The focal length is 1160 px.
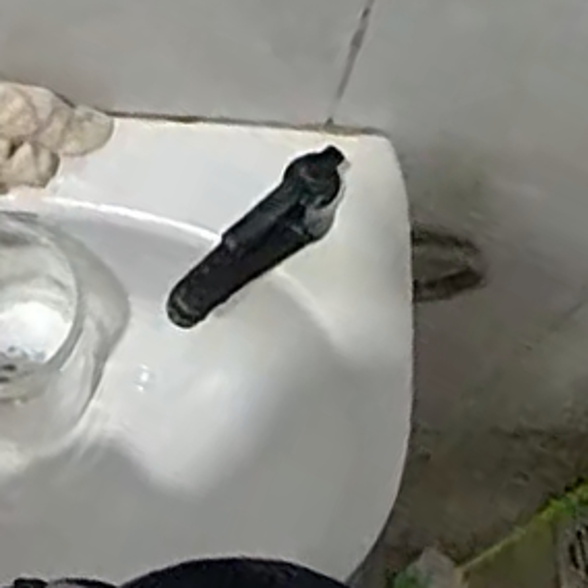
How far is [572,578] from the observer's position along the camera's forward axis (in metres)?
1.261

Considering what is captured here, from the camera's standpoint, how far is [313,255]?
644 millimetres

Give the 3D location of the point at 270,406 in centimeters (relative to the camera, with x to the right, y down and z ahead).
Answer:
(-1.5, 6.8, 70.8)

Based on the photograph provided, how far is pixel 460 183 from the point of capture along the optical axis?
0.755 meters

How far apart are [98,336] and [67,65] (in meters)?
0.202

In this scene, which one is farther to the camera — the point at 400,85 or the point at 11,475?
the point at 11,475

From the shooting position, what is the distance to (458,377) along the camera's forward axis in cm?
125.4

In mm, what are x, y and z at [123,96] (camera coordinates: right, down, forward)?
(-94, -108, 623)

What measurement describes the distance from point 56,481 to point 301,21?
0.324 m

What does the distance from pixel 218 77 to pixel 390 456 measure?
0.217m

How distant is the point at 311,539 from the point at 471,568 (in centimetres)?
70.7

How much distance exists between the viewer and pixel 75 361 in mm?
717

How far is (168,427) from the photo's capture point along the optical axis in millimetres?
712

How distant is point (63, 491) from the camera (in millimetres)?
700

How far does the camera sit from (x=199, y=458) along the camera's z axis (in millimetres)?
708

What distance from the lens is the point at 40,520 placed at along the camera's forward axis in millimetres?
694

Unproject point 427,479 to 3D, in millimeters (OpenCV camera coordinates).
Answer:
(142, 200, 1297)

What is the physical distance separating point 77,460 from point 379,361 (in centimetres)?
20.5

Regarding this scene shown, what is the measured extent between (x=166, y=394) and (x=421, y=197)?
0.218 m
